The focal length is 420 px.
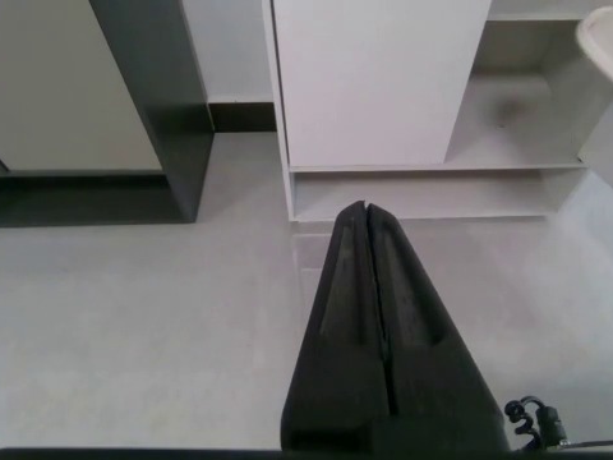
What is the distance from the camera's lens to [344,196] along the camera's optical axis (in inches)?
30.47

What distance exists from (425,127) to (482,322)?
0.32 metres

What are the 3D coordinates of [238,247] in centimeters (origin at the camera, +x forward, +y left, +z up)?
(74.2, 11.9, -3.1)

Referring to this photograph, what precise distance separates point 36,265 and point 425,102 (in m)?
0.69

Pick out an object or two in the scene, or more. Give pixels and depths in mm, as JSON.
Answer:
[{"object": "cabinet", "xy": [370, 77], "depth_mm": 535}]

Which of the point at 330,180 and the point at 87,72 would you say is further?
the point at 330,180

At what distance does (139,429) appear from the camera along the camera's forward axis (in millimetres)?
572

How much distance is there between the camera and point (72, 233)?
772mm

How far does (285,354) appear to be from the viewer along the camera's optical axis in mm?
622

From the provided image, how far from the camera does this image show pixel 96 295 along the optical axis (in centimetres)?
69.6

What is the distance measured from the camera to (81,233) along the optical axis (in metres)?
0.77

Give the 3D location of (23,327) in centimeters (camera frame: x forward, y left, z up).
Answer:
(66.9, 44.0, -15.3)

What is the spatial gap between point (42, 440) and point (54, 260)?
0.30 metres

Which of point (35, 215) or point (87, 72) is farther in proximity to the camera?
point (35, 215)

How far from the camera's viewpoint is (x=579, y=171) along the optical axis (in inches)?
25.79

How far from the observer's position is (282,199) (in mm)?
804

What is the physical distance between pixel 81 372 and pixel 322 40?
1.877ft
